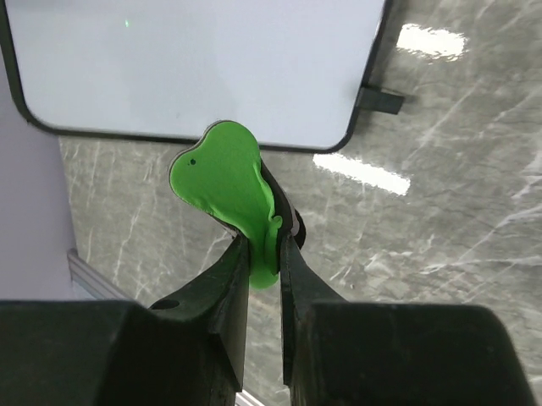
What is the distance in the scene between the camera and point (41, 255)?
2.038 feet

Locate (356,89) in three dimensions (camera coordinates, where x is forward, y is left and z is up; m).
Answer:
(0.231, -0.055, 0.078)

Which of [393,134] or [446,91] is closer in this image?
[446,91]

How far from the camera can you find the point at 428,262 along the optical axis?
0.875 feet

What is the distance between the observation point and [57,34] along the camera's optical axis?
0.195 m

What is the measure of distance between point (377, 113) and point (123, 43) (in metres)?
0.179

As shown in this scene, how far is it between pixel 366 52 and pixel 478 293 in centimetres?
19.7

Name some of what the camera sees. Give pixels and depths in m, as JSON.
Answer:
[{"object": "green eraser", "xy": [224, 187], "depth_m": 0.130}]

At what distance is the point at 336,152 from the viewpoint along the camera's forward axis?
0.279 metres

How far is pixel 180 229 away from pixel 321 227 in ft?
0.677

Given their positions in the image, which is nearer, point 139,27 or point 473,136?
point 139,27

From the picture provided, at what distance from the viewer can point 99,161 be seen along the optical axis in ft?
1.599

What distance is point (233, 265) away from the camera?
104 millimetres

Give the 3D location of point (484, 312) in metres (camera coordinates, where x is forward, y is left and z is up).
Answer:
(0.034, -0.022, -0.012)

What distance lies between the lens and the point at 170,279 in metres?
0.489

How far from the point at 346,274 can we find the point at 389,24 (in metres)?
0.211

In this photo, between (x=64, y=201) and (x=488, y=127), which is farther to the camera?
(x=64, y=201)

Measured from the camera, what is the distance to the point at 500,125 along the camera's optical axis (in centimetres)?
21.0
